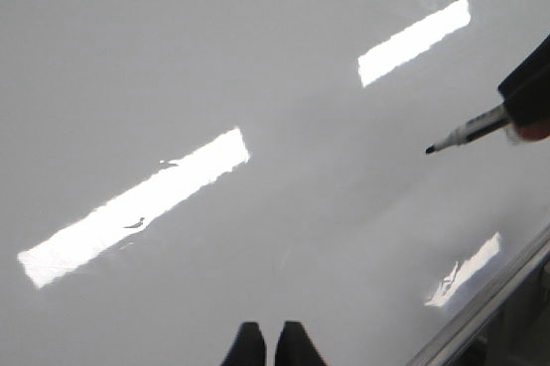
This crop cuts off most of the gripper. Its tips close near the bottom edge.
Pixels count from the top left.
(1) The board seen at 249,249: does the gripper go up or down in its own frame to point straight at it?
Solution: Down
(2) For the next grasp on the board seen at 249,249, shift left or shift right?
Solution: Left
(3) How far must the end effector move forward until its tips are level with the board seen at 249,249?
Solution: 269 millimetres
